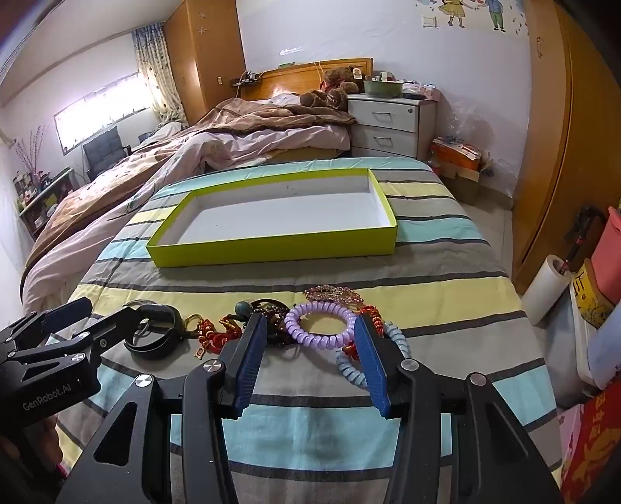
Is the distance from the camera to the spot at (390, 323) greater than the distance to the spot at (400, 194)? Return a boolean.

false

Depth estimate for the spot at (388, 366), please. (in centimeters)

7.6 cm

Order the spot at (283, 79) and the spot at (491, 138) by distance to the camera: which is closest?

the spot at (491, 138)

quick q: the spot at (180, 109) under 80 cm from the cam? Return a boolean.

false

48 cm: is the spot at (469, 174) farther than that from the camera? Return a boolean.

true

